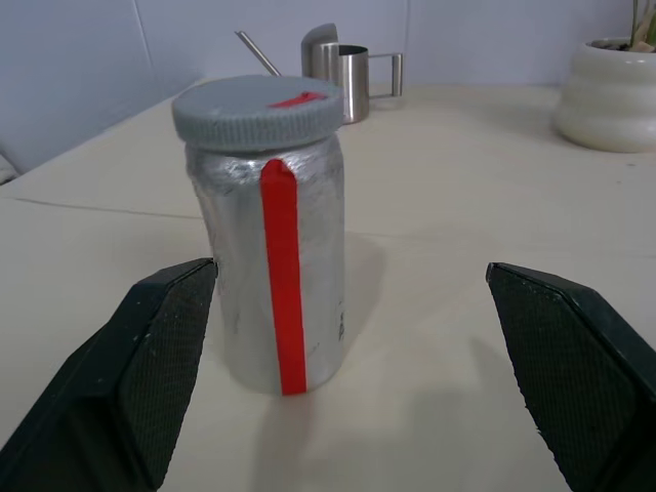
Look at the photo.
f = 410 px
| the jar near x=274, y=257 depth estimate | 125 mm |
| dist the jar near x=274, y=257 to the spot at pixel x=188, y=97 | 56 mm |
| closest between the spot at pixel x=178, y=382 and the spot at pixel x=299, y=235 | the spot at pixel x=178, y=382 |
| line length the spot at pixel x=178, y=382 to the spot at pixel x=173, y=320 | 12 mm |
